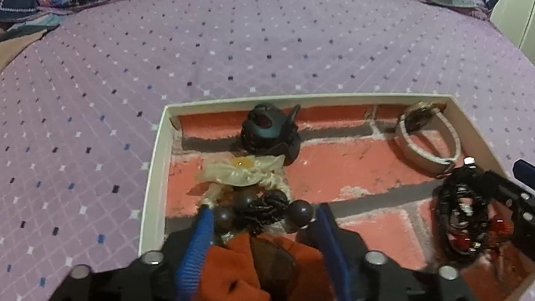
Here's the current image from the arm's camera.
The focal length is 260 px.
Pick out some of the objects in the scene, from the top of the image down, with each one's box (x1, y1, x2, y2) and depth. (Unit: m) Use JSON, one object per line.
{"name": "beige bangle", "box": [395, 102, 461, 175], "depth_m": 0.230}
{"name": "black teapot figurine", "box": [240, 103, 301, 165], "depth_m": 0.207}

